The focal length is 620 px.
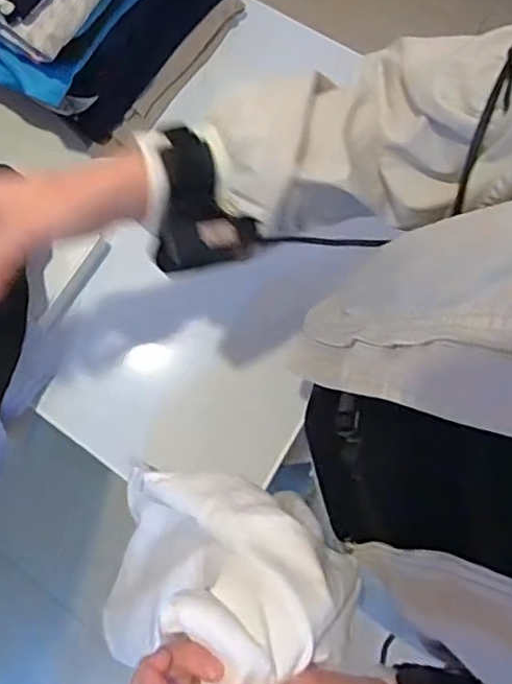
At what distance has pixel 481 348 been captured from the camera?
11.80 inches

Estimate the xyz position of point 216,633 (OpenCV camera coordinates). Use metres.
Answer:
(-0.027, 0.162, 0.406)

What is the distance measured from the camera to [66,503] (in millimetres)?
1408

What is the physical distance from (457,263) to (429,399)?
6.8 centimetres

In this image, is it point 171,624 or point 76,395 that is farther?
point 76,395

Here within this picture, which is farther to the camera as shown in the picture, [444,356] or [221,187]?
[221,187]

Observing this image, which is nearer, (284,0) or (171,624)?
(171,624)

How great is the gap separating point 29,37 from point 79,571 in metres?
1.173

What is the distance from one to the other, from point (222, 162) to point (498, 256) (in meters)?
0.185

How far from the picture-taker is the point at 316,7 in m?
1.804

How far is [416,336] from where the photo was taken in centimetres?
34.8

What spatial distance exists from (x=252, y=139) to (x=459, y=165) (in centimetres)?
12.4

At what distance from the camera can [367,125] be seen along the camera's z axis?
401mm

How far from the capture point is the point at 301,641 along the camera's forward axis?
1.334 feet

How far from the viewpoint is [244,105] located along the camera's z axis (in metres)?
0.388

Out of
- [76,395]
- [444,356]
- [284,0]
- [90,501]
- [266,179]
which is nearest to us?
[444,356]

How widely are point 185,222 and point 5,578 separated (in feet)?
3.868

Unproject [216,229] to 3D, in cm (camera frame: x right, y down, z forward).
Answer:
(-2.6, -7.5, 39.9)

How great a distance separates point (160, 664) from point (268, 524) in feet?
0.340

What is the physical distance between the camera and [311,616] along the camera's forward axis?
1.360ft

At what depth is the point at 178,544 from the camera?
0.571 m

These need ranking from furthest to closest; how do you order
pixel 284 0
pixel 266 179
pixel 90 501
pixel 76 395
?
1. pixel 284 0
2. pixel 90 501
3. pixel 76 395
4. pixel 266 179

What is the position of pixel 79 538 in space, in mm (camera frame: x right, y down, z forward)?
(-386, 406, 1409)
